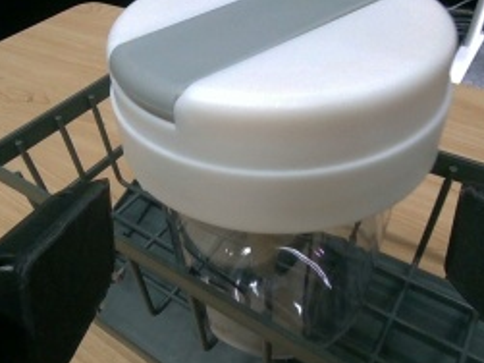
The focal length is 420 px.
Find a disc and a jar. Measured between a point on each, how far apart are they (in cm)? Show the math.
Disc: pixel (328, 82), depth ≈ 7.5 cm
Jar: pixel (278, 78), depth ≈ 7.6 cm
Difference across the image ≈ 0.9 cm
Depth difference = 7.6 − 7.5 = 0.1 cm
Distance = √(difference across the image² + depth difference²) = √(0.9² + 0.1²) = 0.9 cm
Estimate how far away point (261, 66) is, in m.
0.080
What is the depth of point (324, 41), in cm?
8.5
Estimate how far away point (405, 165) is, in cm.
8.5
